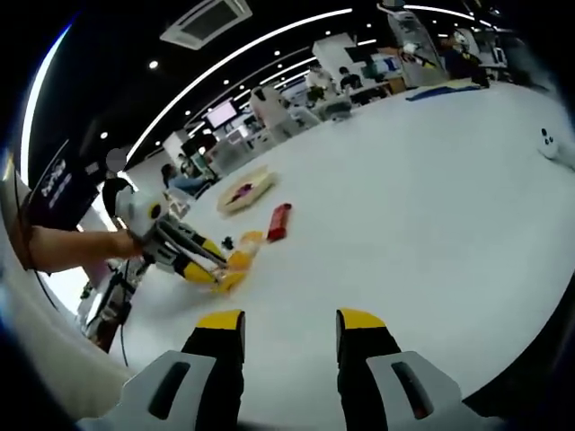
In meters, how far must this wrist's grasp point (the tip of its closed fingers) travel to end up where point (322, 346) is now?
0.053

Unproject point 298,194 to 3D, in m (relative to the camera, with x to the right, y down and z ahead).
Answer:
(0.017, -0.058, 0.387)

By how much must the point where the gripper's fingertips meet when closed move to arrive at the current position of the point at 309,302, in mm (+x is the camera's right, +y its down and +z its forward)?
(8, 25, 53)

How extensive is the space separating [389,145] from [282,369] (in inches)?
17.00

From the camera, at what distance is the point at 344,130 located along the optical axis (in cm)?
61.8

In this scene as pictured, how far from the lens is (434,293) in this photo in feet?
0.379

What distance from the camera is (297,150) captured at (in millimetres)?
715

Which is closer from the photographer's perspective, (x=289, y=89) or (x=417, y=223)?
(x=417, y=223)

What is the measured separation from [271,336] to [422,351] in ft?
0.461

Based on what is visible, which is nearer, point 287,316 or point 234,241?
point 287,316

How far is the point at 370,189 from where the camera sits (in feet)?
0.891

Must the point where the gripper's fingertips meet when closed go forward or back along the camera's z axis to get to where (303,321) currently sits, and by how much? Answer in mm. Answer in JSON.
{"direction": "forward", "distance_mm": 38}

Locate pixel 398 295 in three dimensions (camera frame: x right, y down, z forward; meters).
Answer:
(0.092, 0.063, 0.135)

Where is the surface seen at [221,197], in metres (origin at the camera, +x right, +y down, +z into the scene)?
(-0.225, -0.080, 0.587)

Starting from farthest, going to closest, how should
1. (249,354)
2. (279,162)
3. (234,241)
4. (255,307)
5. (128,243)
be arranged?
(279,162) → (234,241) → (128,243) → (255,307) → (249,354)

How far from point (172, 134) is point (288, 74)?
399.9 cm

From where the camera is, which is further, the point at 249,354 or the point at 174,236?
the point at 174,236

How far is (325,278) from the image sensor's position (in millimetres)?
193

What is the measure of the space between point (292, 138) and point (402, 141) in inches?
31.77

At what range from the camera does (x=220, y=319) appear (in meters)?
0.084

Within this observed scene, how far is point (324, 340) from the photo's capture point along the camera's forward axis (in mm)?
139

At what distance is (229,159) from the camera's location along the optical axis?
2134mm

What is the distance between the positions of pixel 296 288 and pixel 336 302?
0.177ft

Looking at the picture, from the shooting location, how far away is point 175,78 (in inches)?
97.18

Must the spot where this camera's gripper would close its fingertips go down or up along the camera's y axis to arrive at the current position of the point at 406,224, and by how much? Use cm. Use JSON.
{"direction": "up", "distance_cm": 5.4}

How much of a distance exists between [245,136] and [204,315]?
246.6cm

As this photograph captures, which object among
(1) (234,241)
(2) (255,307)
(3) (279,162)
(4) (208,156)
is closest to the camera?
(2) (255,307)
